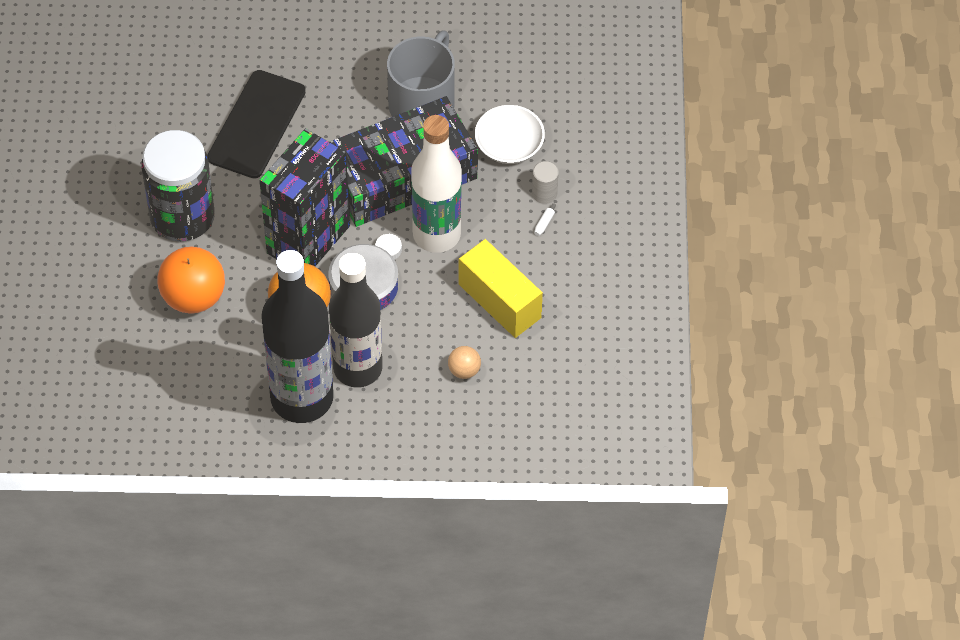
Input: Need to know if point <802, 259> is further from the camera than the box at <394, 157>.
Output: yes
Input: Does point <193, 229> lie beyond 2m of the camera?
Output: yes
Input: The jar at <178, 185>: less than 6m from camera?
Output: yes
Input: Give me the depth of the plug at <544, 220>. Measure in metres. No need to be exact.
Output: 3.6m
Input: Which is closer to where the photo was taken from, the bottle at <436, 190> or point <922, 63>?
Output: the bottle at <436, 190>
